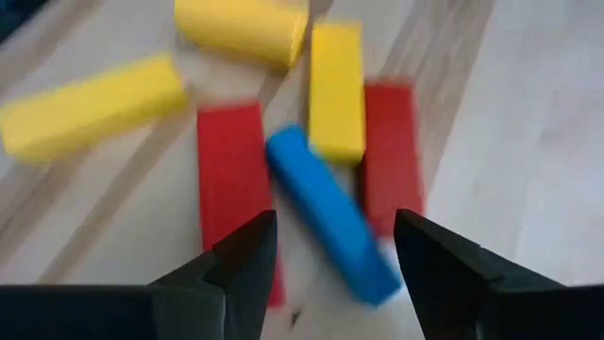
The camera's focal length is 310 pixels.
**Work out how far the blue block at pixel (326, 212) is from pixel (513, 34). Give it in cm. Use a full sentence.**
In the real scene, the blue block at pixel (326, 212) and pixel (513, 34) are separated by 17.0 centimeters, point to point.

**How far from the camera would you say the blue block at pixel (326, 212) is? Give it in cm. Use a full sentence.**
The blue block at pixel (326, 212) has a depth from the camera of 11.9 centimeters.

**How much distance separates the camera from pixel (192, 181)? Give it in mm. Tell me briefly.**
In camera coordinates, pixel (192, 181) has a depth of 142 millimeters.

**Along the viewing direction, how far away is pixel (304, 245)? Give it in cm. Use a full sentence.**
Relative to the camera, pixel (304, 245) sits at a depth of 13.5 centimeters.

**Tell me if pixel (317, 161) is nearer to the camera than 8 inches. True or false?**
true

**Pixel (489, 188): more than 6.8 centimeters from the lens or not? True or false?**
true

